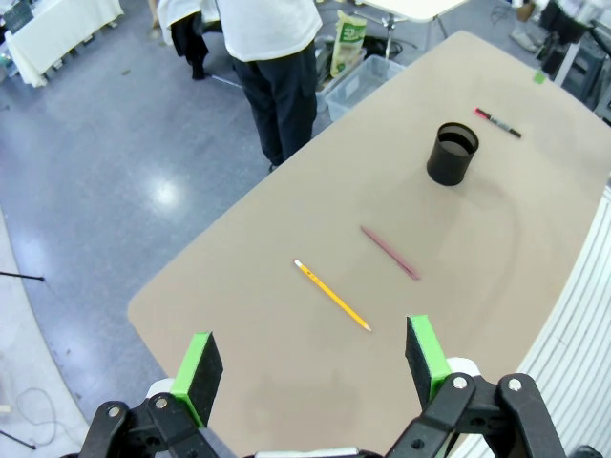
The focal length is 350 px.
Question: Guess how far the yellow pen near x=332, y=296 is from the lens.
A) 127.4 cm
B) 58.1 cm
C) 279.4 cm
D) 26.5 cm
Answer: B) 58.1 cm

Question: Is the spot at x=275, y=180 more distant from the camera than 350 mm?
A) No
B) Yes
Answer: B) Yes

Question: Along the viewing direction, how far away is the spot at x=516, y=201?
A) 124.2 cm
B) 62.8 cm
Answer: B) 62.8 cm

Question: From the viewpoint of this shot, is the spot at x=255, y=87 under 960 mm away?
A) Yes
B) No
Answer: B) No

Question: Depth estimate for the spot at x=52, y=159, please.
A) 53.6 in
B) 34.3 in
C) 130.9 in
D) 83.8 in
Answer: D) 83.8 in

